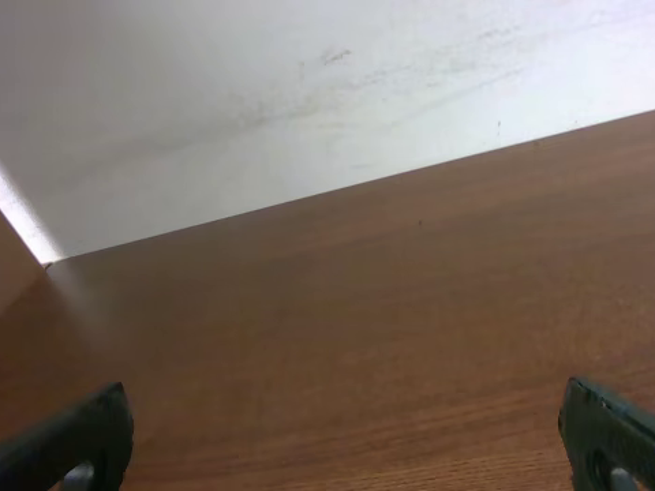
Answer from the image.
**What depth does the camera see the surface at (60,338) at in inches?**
20.0 inches

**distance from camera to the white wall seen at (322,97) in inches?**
22.5 inches

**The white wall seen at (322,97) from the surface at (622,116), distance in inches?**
15.4 inches

